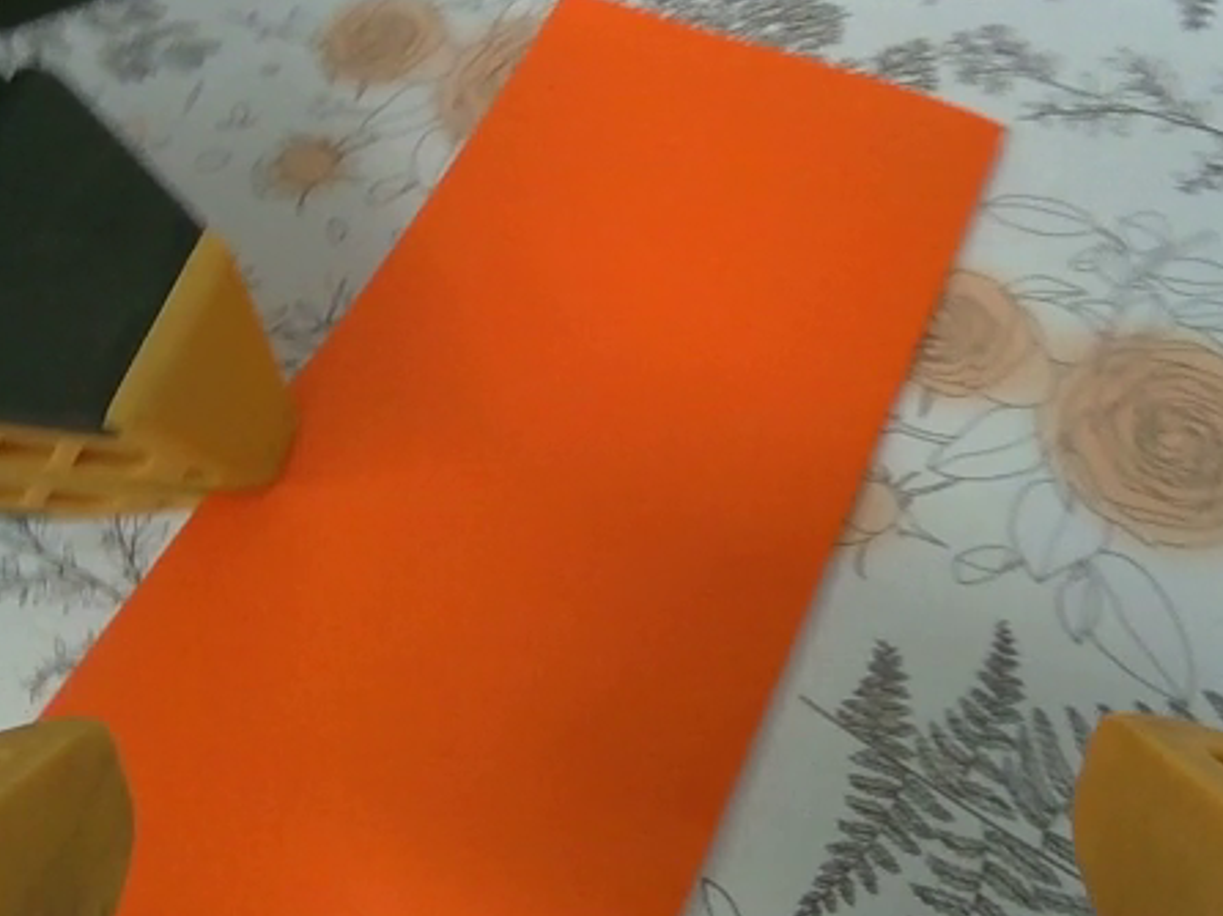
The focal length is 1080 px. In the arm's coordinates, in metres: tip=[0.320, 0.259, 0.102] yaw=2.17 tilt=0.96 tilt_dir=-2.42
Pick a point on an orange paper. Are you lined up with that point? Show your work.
Orange paper: at (431, 695)
Where the gripper would land if lowered vertically: (696, 850)
Error right in the image ≈ -0.044 m
Error up in the image ≈ 0.025 m
Image right, in the arm's axes = (cos(yaw), sin(yaw)) = (cos(2.17), sin(2.17)) = (-0.564, 0.826)
Image up, in the arm's axes = (-sin(yaw), cos(yaw)) = (-0.826, -0.564)
Move = error right × image right + error up × image up = -0.044 × (-0.564, 0.826) + 0.025 × (-0.826, -0.564) = (0.004, -0.050) m
New position = tip + move = (0.320, 0.259) + (0.004, -0.050) = (0.324, 0.209) m
Distance to move = √(0.004² + (-0.050)²) = 0.050 m
Lined up (within 0.02 m)? 0.050 ≥ 0.02, so no
